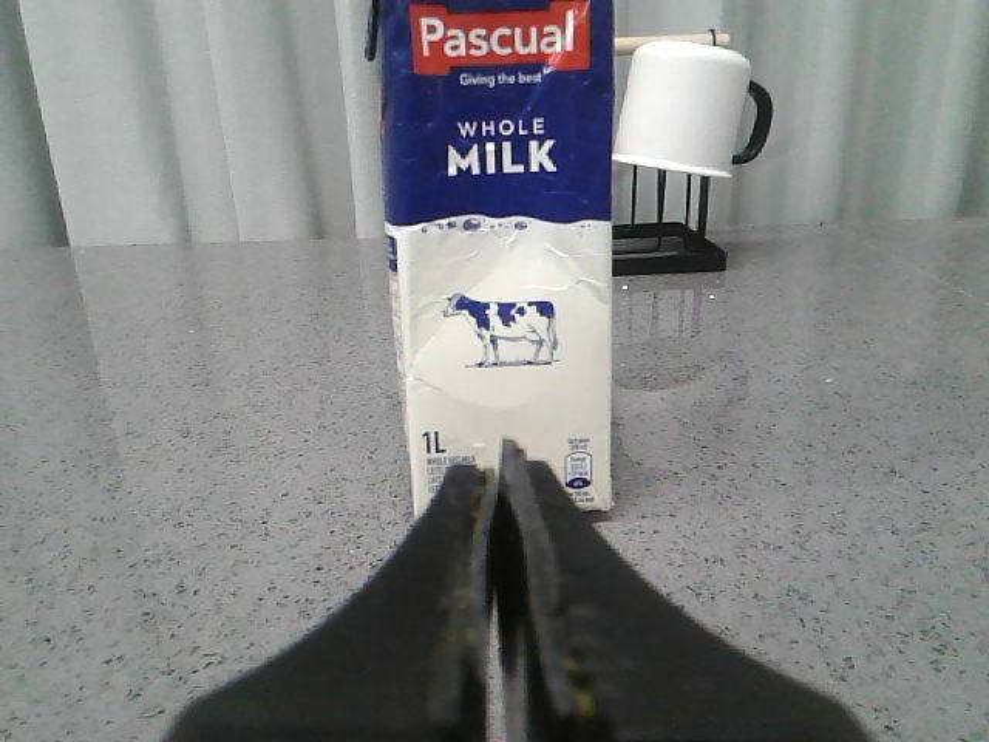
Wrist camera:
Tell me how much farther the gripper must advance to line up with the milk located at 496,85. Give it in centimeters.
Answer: 15cm
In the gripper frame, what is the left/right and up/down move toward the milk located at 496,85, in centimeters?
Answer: right: 0cm, then up: 6cm
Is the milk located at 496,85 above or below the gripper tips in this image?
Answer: above
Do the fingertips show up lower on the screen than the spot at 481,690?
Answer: no
